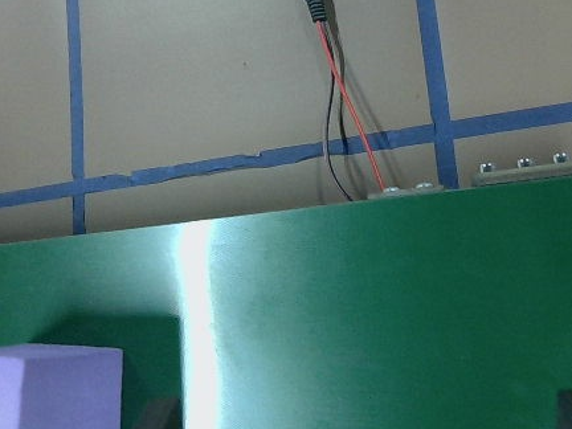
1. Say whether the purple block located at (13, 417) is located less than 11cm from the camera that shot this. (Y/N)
N.
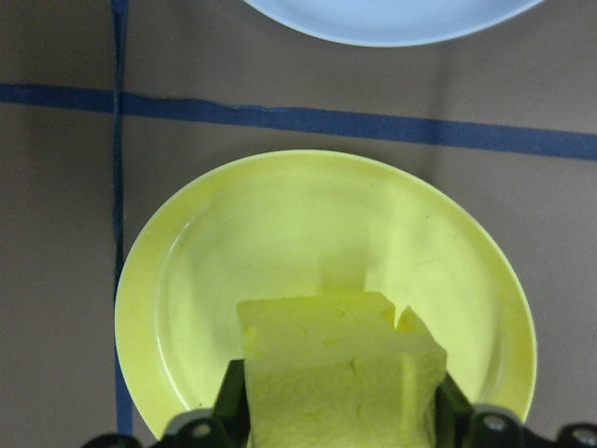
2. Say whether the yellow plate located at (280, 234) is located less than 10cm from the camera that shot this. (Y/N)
N.
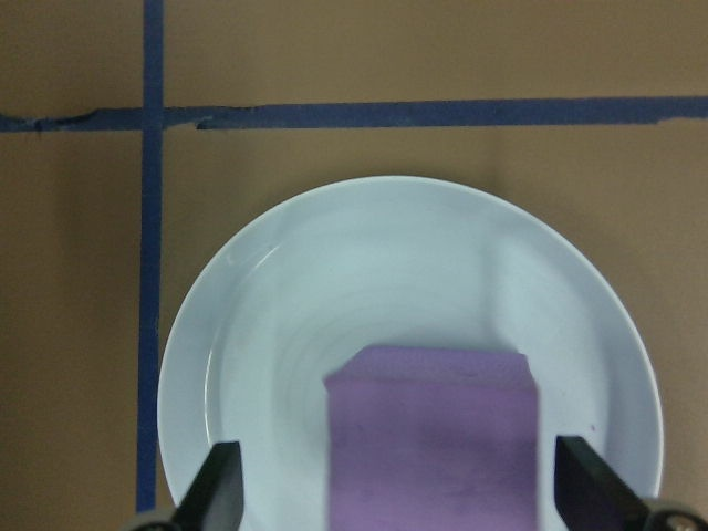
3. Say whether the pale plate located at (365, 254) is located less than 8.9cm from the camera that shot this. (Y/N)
N.
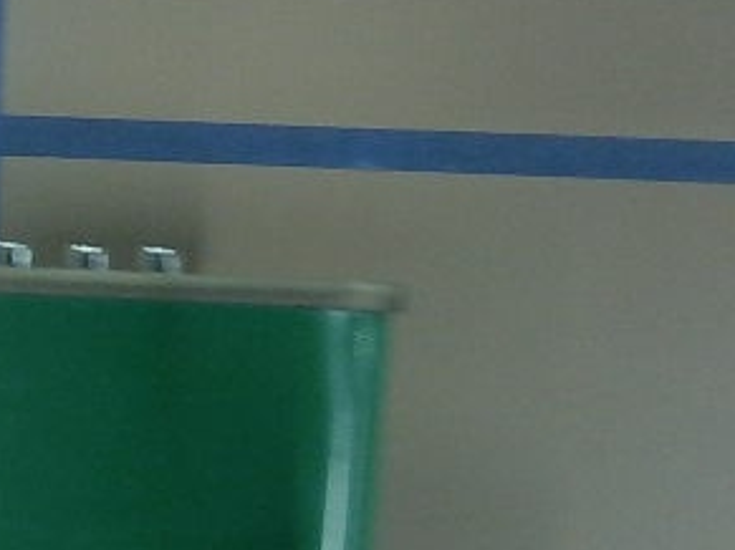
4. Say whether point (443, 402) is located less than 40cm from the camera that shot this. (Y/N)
Y.
